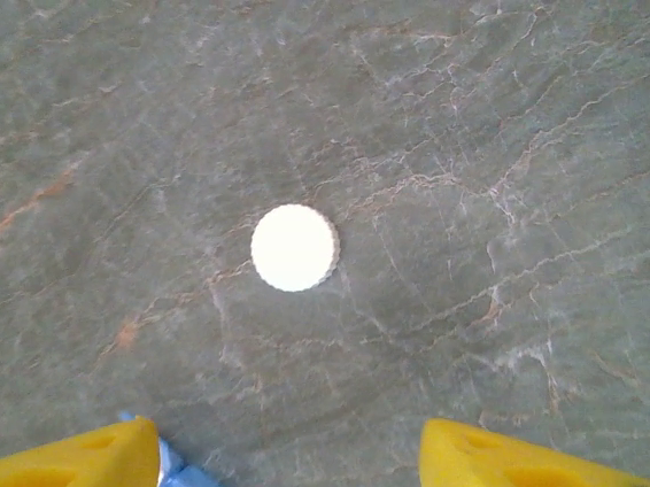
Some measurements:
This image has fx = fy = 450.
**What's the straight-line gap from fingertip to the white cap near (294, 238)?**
Roughly 12.9 cm.

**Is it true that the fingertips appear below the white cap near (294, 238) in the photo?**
Yes.

